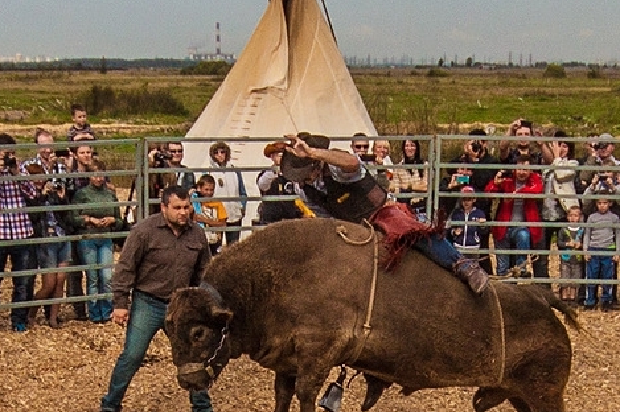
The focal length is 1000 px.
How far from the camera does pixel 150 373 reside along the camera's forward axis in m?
7.92

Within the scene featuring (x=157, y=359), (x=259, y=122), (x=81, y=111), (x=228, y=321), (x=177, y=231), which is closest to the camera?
(x=228, y=321)

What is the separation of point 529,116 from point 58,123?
18.3 m

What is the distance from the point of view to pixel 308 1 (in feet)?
42.3

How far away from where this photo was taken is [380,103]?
772 inches

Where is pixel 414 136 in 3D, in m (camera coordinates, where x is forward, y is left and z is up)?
(9.64, -1.01, 0.67)

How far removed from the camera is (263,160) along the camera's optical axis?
1184 centimetres

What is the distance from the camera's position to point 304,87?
1277 cm

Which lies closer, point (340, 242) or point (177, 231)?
point (340, 242)

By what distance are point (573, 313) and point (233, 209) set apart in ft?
15.6

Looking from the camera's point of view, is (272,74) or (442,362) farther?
(272,74)

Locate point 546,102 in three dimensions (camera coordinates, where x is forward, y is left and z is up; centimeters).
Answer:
(5081, -1205, 528)

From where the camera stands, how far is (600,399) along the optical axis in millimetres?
7447

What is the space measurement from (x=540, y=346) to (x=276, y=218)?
4.41 m

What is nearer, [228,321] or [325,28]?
[228,321]

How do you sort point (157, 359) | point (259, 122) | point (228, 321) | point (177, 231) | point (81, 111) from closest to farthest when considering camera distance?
1. point (228, 321)
2. point (177, 231)
3. point (157, 359)
4. point (81, 111)
5. point (259, 122)

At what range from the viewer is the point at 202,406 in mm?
6882

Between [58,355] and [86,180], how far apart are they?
2.01 metres

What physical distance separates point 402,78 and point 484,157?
225 ft

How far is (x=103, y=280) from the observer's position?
941cm

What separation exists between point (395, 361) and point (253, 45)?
8.04 metres

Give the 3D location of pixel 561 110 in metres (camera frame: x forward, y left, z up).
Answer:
(44.08, -11.09, 4.23)

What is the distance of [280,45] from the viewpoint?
41.6 ft
